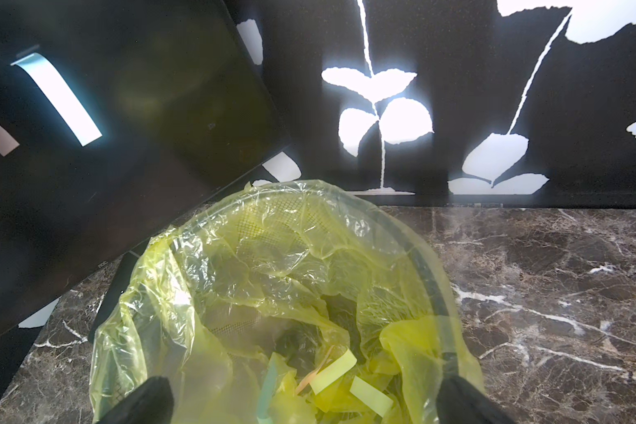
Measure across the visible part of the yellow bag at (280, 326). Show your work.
Physical size ~ 24.4 cm
Edge pixels: (100, 326), (460, 326)
Size in pixels = 460 - 100 = 360 px
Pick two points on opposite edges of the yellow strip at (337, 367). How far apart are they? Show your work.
Physical size ~ 6.5 cm
Edge pixels: (312, 389), (353, 355)
Size in pixels = sqrt((353 - 312)**2 + (389 - 355)**2) = 53 px
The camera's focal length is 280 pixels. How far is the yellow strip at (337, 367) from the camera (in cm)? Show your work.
Distance = focal length * physical size / size in pixels = 280 * 6.5 / 53 = 34.3 cm
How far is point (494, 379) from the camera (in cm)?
34.9
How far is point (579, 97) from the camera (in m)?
0.330
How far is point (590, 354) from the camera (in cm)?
33.5
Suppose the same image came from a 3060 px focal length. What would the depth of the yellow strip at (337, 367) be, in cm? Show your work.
Distance = focal length * physical size / size in pixels = 3060 * 6.5 / 53 = 375.3 cm
